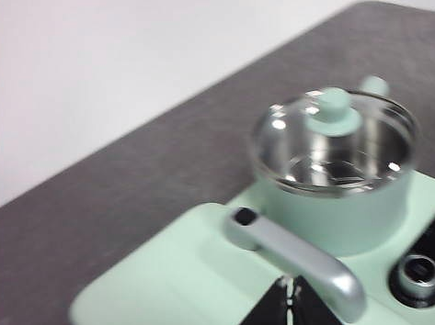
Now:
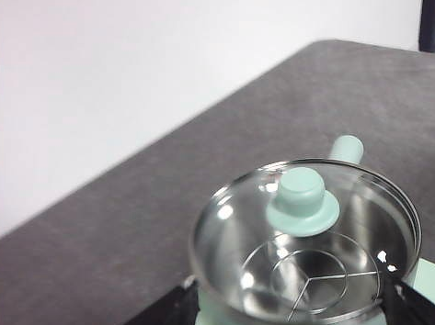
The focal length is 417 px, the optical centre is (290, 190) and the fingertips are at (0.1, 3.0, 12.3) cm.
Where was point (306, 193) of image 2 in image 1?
[336, 104]
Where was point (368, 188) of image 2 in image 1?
[383, 112]
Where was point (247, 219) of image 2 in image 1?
[292, 132]
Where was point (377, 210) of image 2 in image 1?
[388, 128]
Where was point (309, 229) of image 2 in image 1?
[336, 131]
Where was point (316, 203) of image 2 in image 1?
[343, 112]
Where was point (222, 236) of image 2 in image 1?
[275, 141]
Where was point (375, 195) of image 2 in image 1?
[387, 117]
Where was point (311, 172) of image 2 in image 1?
[341, 91]
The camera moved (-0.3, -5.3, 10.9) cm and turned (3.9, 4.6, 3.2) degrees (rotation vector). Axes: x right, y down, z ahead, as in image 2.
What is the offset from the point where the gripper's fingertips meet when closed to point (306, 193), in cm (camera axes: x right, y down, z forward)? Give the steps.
In image 1: (336, 104)
Lens distortion: small
Without the rotation = (336, 104) rotated by (-3.9, -4.6, -3.2) degrees = (298, 132)
Parallax in y = 132 - 193 = -61 px
Pixels from centre = 132 - 190 = -58 px
Depth = (focal length * move down - pixels from centre * move ahead) / parallax = (417 * (-5.3) - (-58) * 10.9) / (-61) = (-2210.1 - (-632.2)) / (-61) = -1577.9 / (-61) = 25.9 cm
Right of the camera = (x - centre x) * depth / focal length = (306 - 290) * 25.9 / 417 = 1.0 cm
Down from the camera = (y - centre y) * depth / focal length = (193 - 190) * 25.9 / 417 = 0.2 cm
Offset = (right, down, depth) - fingertips = (1.0, 0.2, 25.9) - (0.1, 3.0, 12.3) = (0.9, -2.8, 13.6) cm
Between the fingers? no
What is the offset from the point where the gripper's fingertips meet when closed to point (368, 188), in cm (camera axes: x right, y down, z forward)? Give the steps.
In image 1: (383, 112)
Lens distortion: small
Without the rotation = (383, 112) rotated by (-3.9, -4.6, -3.2) degrees = (344, 138)
Parallax in y = 138 - 188 = -50 px
Pixels from centre = 138 - 190 = -52 px
Depth = (focal length * move down - pixels from centre * move ahead) / parallax = (417 * (-5.3) - (-52) * 10.9) / (-50) = (-2210.1 - (-566.8)) / (-50) = -1643.3 / (-50) = 32.9 cm
Right of the camera = (x - centre x) * depth / focal length = (368 - 290) * 32.9 / 417 = 6.2 cm
Down from the camera = (y - centre y) * depth / focal length = (188 - 190) * 32.9 / 417 = -0.2 cm
Offset = (right, down, depth) - fingertips = (6.2, -0.2, 32.9) - (0.1, 3.0, 12.3) = (6.1, -3.2, 20.6) cm
Between the fingers? no
